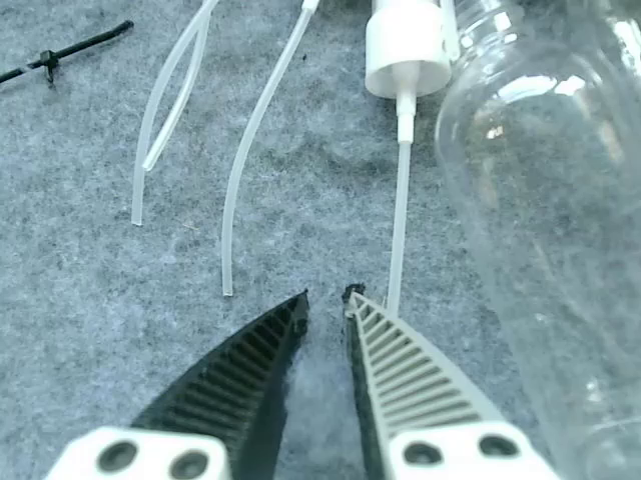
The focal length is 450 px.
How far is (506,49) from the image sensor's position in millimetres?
112

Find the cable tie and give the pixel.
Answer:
(60, 55)

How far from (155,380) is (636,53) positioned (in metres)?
0.17

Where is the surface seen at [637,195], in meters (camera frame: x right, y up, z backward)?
(0.082, 0.011, -0.118)

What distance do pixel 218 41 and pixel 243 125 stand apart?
30 millimetres

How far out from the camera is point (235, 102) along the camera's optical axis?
14.6cm

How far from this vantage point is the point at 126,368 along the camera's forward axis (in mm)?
152

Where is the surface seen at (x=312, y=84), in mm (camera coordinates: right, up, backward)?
(-2, 48, -141)

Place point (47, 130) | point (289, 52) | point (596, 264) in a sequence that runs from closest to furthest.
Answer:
point (596, 264) < point (289, 52) < point (47, 130)

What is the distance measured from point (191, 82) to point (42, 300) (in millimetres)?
93

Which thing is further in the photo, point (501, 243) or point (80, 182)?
point (80, 182)

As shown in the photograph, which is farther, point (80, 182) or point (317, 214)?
point (80, 182)

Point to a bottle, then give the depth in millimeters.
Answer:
(541, 200), 122 millimeters

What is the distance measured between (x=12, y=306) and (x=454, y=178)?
0.16 meters

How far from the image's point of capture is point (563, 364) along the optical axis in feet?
0.40

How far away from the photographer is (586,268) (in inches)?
4.78

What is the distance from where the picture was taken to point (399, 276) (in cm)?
13.3

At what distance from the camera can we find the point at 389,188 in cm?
13.4

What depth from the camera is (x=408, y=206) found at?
133mm
